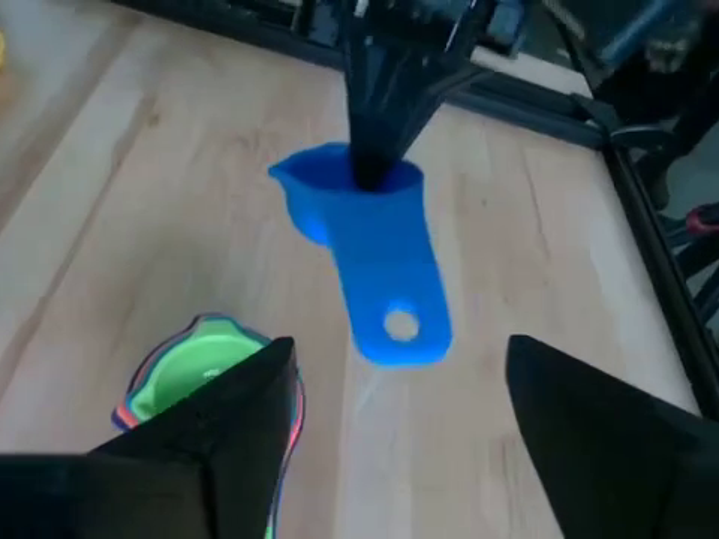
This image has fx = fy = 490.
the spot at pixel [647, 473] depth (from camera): 6.2 centimeters
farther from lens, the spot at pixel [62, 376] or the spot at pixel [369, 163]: The spot at pixel [62, 376]
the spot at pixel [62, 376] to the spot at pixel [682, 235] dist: 126.5 centimeters
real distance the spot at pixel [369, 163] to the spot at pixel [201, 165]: 21.3 centimeters
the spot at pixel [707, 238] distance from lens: 108.4 centimeters
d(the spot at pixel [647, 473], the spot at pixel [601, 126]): 60.4 centimeters
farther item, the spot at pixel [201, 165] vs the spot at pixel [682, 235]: The spot at pixel [682, 235]
